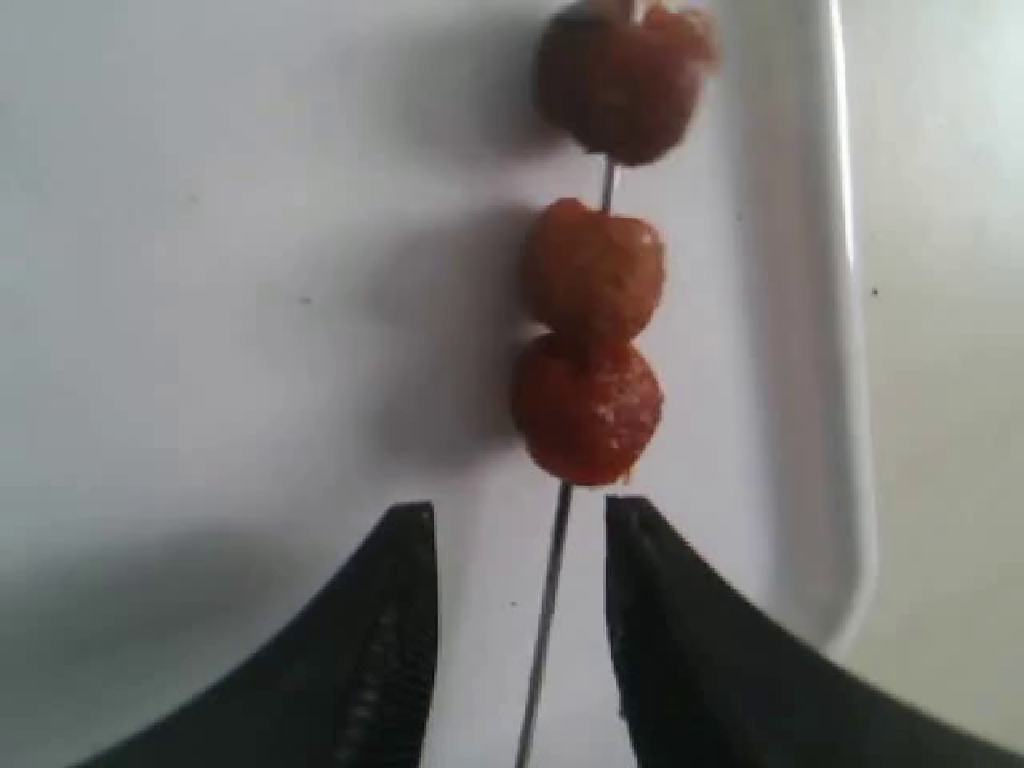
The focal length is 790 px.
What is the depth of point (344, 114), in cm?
11.8
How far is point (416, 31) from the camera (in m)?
0.12
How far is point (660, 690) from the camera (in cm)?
9.9
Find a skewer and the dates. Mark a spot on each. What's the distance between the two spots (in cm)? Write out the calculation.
Skewer: at (549, 602), depth ≈ 15.5 cm
Dates: at (591, 271), depth ≈ 12.0 cm
Offset in the image plane ≈ 6.2 cm
Depth offset = 15.5 - 12.0 = 3.5 cm
Total distance = √(offset in the image plane² + depth offset²) = √(6.2² + 3.5²) = 7.1 cm
